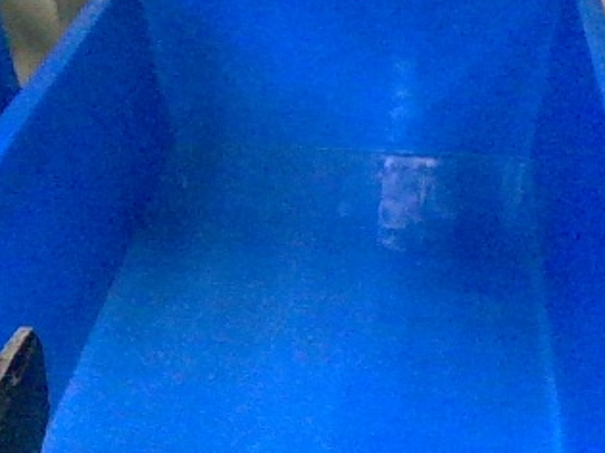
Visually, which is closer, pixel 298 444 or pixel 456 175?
pixel 298 444

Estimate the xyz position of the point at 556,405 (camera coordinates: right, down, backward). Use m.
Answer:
(0.156, 0.111, -0.476)

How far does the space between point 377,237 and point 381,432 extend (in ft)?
0.59

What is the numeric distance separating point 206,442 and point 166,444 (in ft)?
0.08

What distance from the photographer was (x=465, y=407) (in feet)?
1.58

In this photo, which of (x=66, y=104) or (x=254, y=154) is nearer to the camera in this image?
(x=66, y=104)

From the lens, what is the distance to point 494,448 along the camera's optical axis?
1.505ft

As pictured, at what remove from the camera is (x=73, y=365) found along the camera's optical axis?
20.06 inches

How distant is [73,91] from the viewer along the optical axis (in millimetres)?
515

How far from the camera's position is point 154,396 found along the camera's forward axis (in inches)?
19.39

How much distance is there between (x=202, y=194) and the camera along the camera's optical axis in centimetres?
65.6

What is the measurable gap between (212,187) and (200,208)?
29mm

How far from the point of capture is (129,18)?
61.0cm

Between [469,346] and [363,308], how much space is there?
0.08 metres

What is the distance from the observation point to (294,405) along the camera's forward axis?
0.49 meters

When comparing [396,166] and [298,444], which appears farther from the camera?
[396,166]

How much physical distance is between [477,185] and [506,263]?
0.10m

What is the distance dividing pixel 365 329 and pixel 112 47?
0.933 ft

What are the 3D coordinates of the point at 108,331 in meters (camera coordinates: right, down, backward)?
(-0.136, 0.073, -0.536)

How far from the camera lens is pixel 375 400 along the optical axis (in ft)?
1.60

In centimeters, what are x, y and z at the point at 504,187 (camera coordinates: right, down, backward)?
(17.0, -3.4, -64.7)
